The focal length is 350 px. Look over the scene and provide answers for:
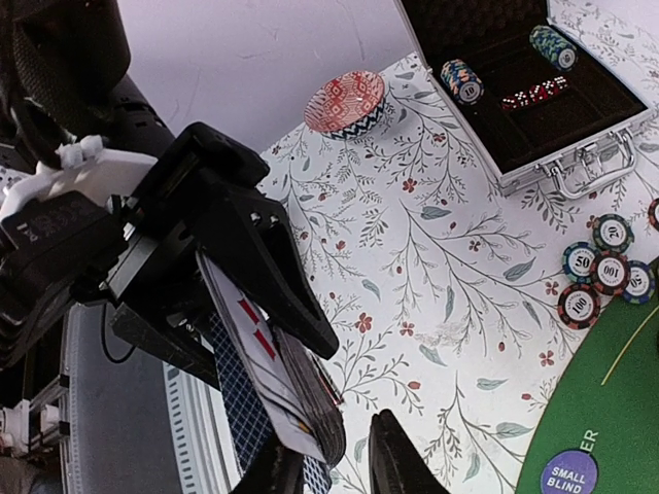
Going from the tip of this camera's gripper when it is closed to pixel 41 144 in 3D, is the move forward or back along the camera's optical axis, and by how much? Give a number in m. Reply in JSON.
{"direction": "back", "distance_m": 0.026}

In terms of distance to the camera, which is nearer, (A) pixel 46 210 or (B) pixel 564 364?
(A) pixel 46 210

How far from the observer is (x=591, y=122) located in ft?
0.948

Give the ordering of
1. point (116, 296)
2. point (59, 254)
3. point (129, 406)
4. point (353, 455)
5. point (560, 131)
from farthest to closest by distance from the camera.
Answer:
point (129, 406), point (560, 131), point (353, 455), point (116, 296), point (59, 254)

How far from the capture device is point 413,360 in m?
0.302

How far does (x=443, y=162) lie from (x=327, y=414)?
34.4cm

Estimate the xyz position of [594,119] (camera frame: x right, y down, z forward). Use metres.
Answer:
(0.283, -0.135, 0.287)

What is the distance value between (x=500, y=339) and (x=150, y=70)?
58.8cm

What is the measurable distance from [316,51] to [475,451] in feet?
1.919

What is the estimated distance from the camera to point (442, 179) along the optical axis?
1.224 feet

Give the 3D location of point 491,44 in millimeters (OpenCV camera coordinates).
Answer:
(211, -264, 377)

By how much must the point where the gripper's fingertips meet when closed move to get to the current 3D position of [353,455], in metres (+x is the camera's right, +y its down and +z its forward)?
(0.019, 0.142, 0.192)

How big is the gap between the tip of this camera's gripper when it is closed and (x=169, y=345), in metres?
0.080

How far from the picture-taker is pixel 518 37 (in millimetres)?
364

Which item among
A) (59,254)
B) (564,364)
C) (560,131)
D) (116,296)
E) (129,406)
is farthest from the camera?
(129,406)

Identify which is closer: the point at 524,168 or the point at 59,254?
the point at 59,254

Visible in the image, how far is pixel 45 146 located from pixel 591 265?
1.150 feet

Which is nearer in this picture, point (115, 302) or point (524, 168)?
point (115, 302)

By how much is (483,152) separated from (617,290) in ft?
0.606

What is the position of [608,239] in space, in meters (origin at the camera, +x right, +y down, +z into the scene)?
(0.250, -0.006, 0.249)

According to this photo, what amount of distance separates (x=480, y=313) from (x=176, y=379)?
0.396 m

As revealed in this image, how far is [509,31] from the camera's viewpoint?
36.8 cm

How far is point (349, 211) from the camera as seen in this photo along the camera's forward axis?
41.6 cm

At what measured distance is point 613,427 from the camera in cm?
18.7

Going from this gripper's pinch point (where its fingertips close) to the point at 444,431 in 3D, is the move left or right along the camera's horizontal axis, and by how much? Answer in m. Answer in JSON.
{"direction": "right", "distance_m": 0.095}

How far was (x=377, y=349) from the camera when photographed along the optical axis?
325 mm

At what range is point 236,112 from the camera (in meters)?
0.564
